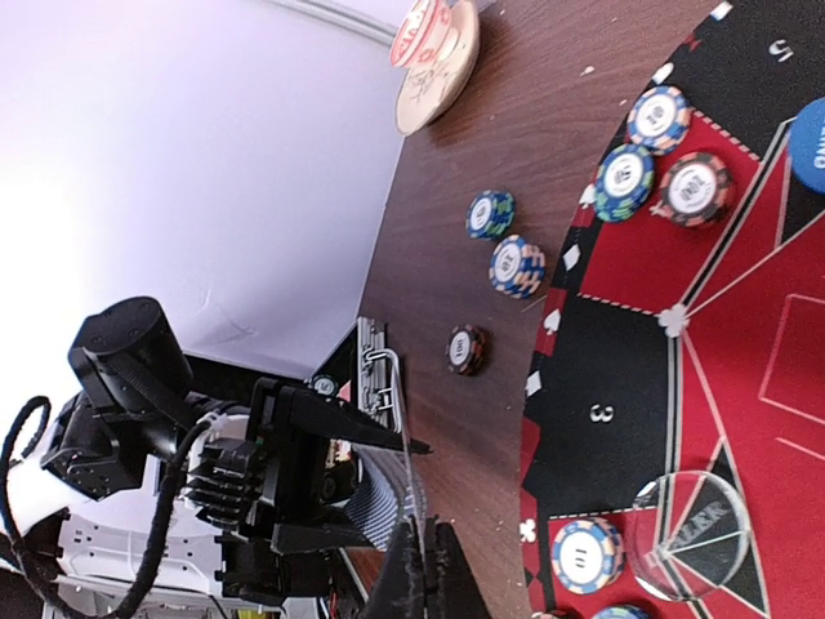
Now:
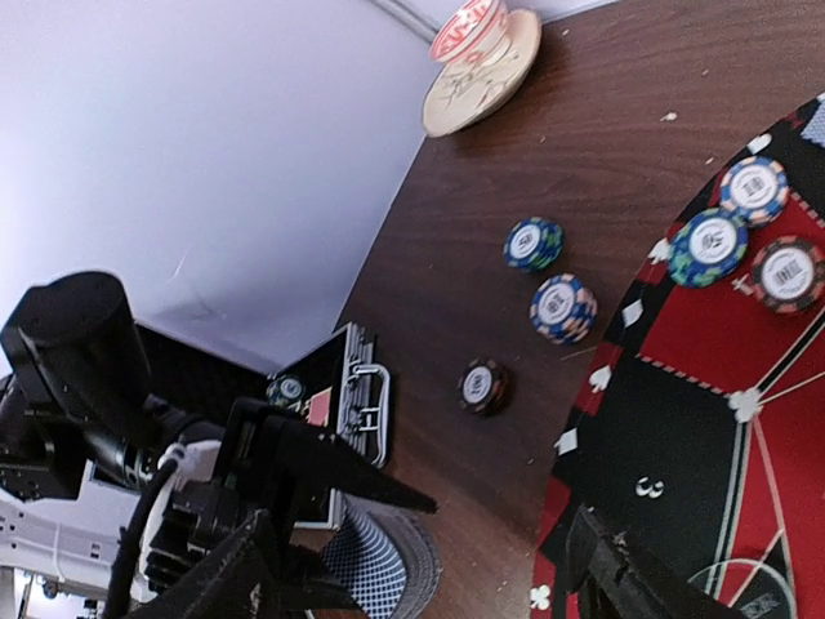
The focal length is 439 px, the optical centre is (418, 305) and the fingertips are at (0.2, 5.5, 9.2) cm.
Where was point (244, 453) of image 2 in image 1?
[267, 420]
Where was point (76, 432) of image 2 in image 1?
[136, 427]
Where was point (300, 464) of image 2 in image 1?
[310, 422]
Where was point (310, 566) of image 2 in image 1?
[334, 517]
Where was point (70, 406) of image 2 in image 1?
[129, 404]
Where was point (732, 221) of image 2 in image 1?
[637, 152]
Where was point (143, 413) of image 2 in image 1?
[189, 404]
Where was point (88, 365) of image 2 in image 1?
[140, 364]
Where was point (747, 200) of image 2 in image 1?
[650, 130]
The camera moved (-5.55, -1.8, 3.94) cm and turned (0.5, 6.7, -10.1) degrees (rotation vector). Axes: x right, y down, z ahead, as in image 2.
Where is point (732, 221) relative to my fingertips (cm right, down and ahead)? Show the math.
In image 1: (637, 152)
Lens distortion: too large to triangulate
Estimated depth ≈ 18.5 cm
Right of the camera ≈ 16.4 cm
Down from the camera ≈ -4.4 cm
From the fingertips = (right, down, depth) − fingertips = (16.4, -4.4, 18.5) − (0.2, 5.5, 9.2) = (16.2, -9.9, 9.3) cm
Between the fingers? no
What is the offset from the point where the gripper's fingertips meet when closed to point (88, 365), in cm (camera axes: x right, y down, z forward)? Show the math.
In image 1: (140, 364)
Lens distortion: too large to triangulate
Estimated depth ≈ 15.0 cm
Right of the camera ≈ -14.2 cm
Down from the camera ≈ 2.6 cm
From the fingertips = (right, down, depth) − fingertips = (-14.2, 2.6, 15.0) − (0.2, 5.5, 9.2) = (-14.4, -2.9, 5.8) cm
Between the fingers? no
